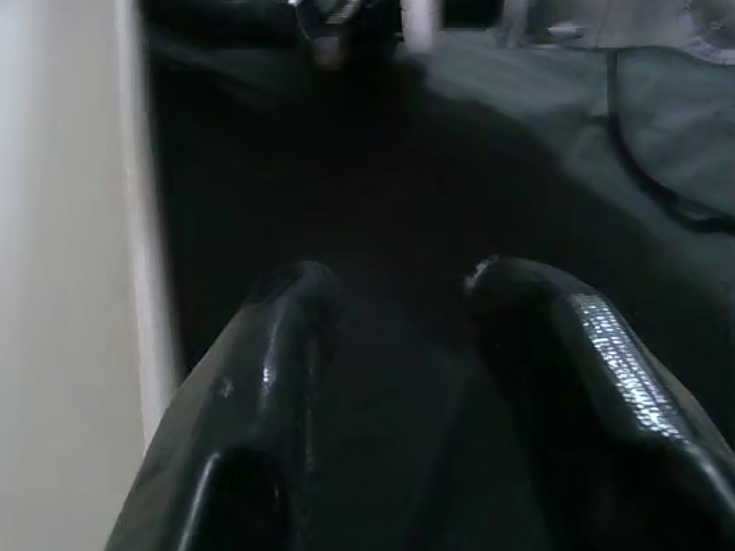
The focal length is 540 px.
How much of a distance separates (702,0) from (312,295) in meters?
0.179

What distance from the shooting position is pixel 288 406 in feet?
0.206

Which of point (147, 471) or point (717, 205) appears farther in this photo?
point (717, 205)

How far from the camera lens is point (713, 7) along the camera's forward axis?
6.90 inches

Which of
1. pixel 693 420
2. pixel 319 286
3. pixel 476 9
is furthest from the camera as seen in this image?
pixel 476 9

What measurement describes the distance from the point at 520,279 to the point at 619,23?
15.2 centimetres

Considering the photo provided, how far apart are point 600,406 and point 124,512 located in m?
0.054

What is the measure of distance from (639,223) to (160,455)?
0.220 meters

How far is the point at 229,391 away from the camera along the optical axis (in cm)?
6.1

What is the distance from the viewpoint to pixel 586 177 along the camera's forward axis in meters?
0.233

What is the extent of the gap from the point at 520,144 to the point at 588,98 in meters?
0.053

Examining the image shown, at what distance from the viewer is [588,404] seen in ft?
0.205

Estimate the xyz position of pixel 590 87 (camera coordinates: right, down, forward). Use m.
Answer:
(0.108, -0.091, 0.257)

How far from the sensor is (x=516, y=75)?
0.249m

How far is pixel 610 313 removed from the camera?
7.0 centimetres

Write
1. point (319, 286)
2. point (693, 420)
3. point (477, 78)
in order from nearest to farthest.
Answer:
point (693, 420), point (319, 286), point (477, 78)

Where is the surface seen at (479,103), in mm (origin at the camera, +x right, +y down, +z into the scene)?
(50, -77, 236)

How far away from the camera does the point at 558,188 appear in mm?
226

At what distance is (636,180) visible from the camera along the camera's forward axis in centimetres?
23.7

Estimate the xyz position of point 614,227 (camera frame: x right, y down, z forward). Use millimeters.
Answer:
(103, -20, 222)

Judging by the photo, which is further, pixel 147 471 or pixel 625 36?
pixel 625 36
